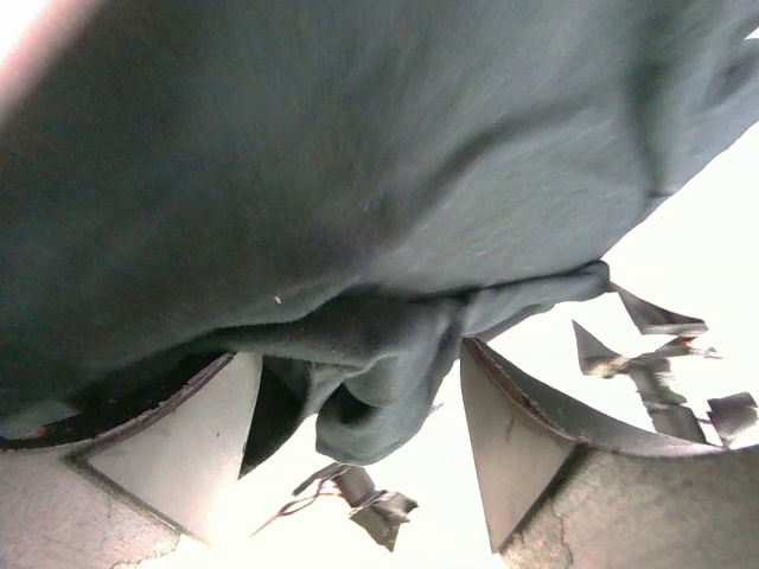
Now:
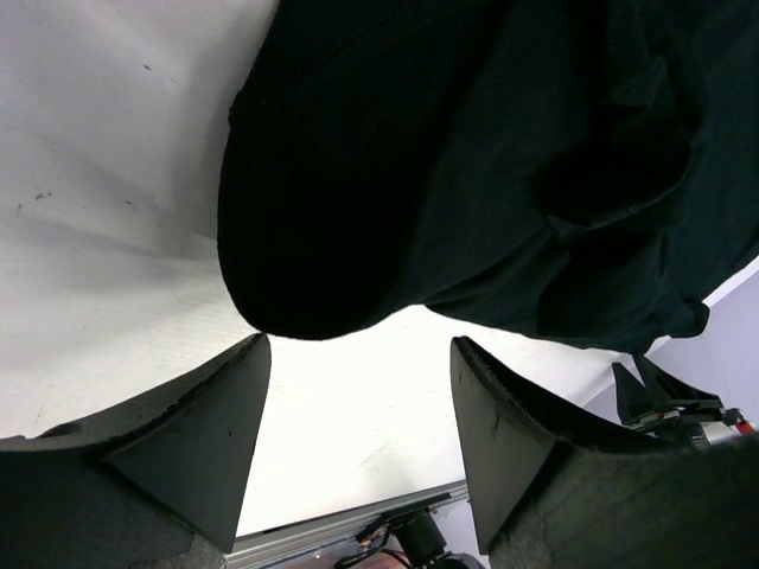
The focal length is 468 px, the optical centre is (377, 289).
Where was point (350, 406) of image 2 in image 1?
hidden
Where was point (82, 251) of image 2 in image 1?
out of view
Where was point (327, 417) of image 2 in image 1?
hidden
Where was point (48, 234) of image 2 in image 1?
out of view
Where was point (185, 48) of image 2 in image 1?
out of view
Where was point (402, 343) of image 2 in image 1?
hidden
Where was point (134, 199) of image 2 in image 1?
out of view
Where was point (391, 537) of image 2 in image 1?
[329, 479]
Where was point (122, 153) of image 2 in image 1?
out of view
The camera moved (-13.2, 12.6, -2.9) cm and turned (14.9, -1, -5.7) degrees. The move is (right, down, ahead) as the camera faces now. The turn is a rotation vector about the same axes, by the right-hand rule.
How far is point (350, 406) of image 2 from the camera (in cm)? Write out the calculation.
Same point in image 1: hidden, so can't triangulate
Depth ≈ 29.2 cm
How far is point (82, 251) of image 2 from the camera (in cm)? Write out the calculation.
Same point in image 1: out of view, so can't triangulate
Depth ≈ 12.6 cm
